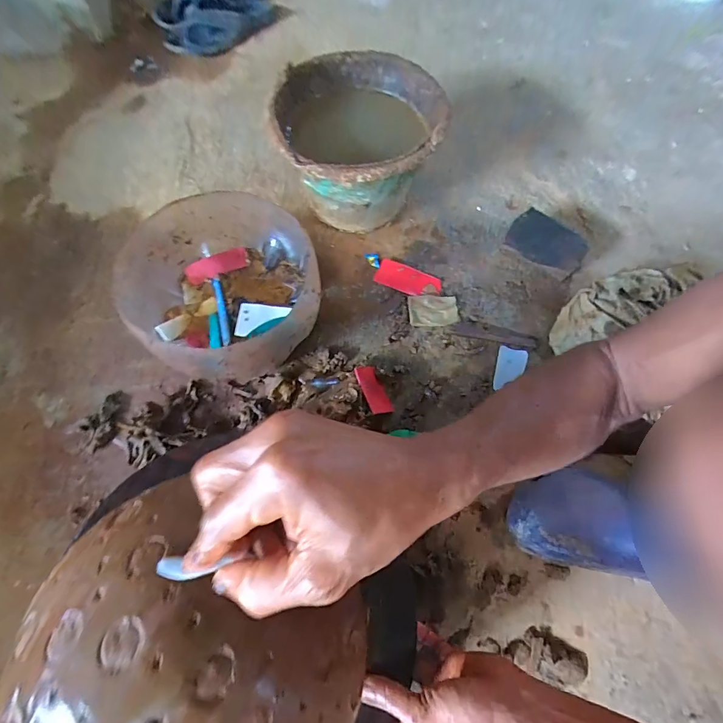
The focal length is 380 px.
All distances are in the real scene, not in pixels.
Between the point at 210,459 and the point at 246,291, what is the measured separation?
0.414 meters

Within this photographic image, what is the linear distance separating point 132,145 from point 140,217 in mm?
183

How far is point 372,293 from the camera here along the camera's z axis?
23.61 inches

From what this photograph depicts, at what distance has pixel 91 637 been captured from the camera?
0.192 meters

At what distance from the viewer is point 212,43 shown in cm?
87.6

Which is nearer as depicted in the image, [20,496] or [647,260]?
[20,496]

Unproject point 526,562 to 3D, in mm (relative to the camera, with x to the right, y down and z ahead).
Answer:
(199, 242, 457)

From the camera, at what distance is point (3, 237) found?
62.4 cm

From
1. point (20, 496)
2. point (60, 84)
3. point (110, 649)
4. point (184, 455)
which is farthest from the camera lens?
point (60, 84)

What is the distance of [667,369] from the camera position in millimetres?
257

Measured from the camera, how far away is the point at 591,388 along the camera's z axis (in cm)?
28.7

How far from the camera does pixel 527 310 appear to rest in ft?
1.949

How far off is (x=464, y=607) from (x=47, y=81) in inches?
45.47

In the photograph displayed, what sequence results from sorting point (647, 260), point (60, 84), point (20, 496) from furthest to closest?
point (60, 84) → point (647, 260) → point (20, 496)

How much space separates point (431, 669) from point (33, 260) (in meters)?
0.790

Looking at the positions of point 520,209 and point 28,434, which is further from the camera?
point 520,209

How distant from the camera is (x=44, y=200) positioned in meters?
0.643

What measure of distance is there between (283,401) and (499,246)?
0.433 metres

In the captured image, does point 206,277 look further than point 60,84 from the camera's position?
No

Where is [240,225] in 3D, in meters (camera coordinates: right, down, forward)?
(-0.181, -0.204, 0.571)

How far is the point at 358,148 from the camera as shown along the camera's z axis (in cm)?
64.9

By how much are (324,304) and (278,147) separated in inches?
8.62

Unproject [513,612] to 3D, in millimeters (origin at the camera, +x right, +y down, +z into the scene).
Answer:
(177, 291, 441)
